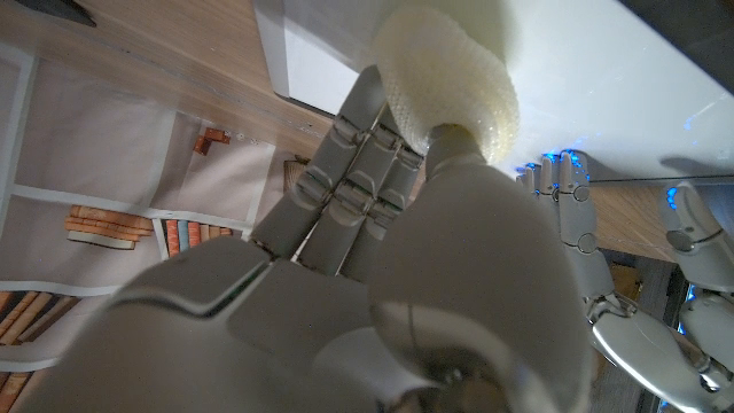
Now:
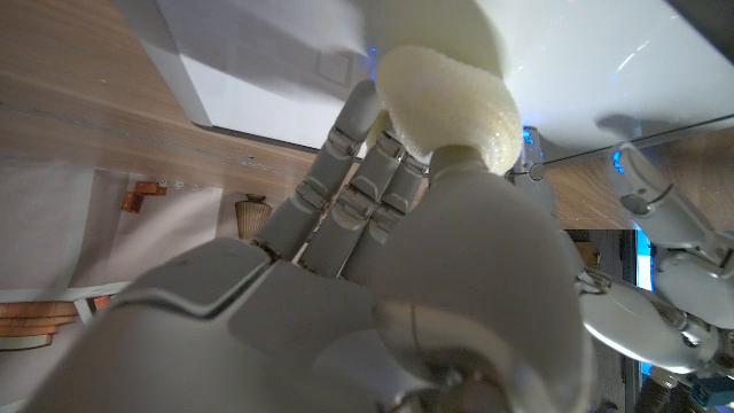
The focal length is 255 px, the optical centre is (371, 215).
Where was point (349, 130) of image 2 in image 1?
moved
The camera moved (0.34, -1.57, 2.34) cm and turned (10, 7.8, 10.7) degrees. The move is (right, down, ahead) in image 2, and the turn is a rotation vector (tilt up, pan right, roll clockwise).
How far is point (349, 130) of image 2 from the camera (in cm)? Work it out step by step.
Match in image 1: it moved, so can't triangulate
Depth ~ 10.7 cm
